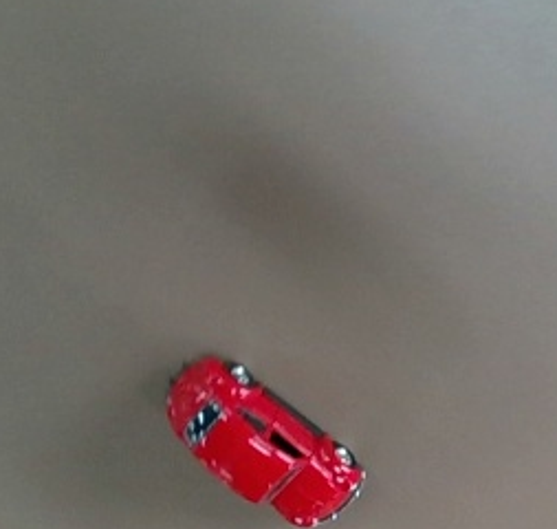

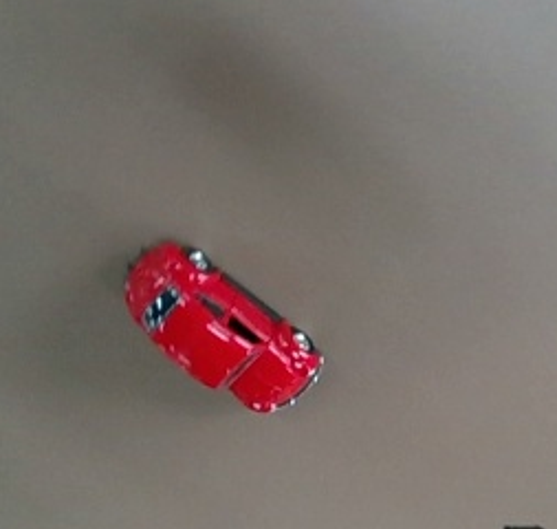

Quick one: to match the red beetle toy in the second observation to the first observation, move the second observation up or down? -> down
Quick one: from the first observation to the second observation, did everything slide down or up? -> up
